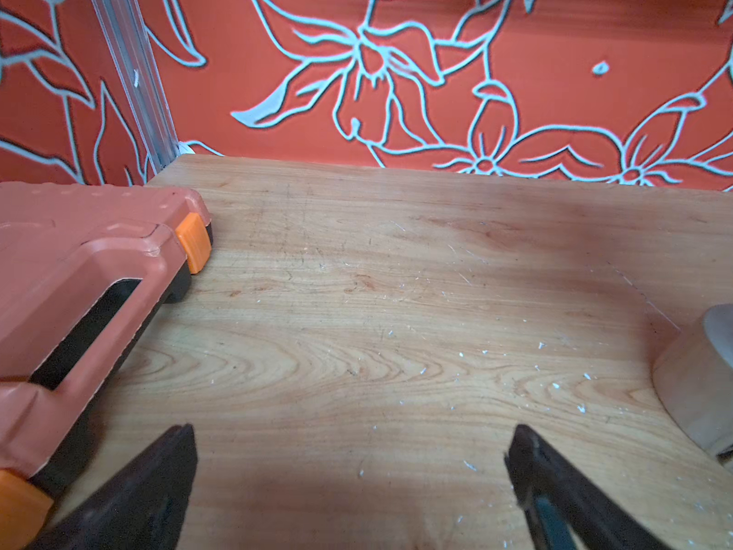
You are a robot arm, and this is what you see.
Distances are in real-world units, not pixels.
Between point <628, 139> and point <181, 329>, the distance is 25 in.
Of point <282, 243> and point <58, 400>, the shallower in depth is point <58, 400>.
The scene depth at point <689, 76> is 17 in.
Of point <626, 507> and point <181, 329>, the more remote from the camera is point <181, 329>.
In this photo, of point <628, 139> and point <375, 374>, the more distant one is point <628, 139>.
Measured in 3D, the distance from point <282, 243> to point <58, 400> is 8 in.
